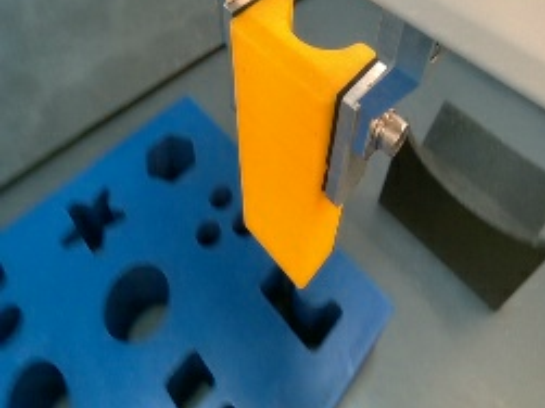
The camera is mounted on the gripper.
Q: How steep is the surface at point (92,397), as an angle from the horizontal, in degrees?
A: ~2°
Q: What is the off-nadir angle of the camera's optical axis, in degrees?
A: ~38°
